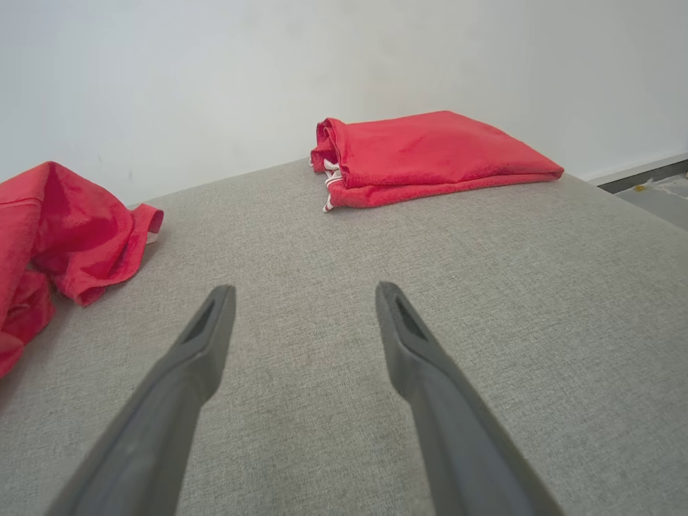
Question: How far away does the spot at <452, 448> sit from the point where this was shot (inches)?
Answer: 2.5 inches

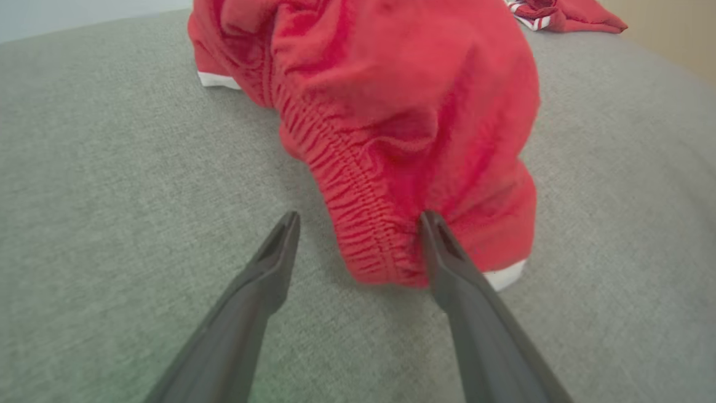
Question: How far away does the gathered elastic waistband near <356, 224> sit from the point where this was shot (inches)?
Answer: 4.0 inches

